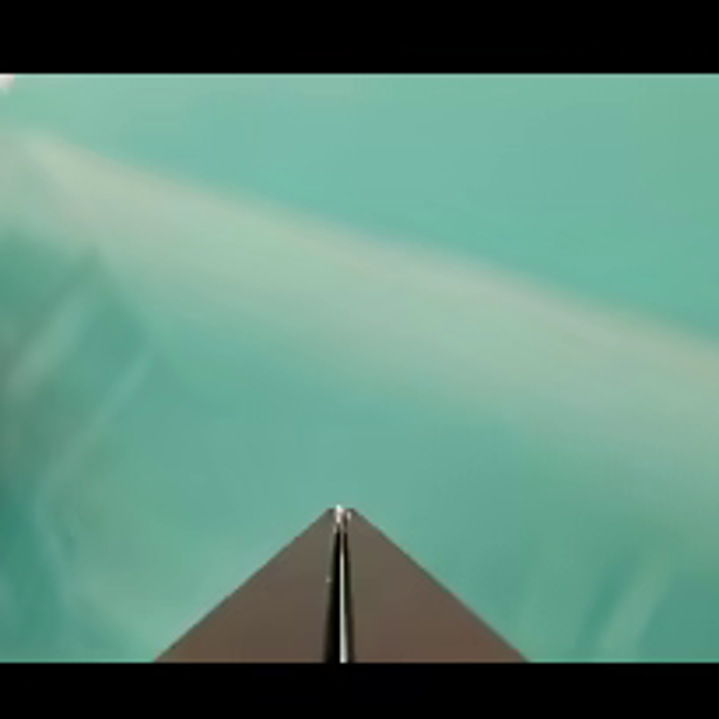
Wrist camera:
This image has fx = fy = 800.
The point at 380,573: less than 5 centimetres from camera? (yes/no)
no
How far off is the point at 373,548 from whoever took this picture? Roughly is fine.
Around 14 centimetres.
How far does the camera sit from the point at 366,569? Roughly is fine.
Somewhere near 13 centimetres.
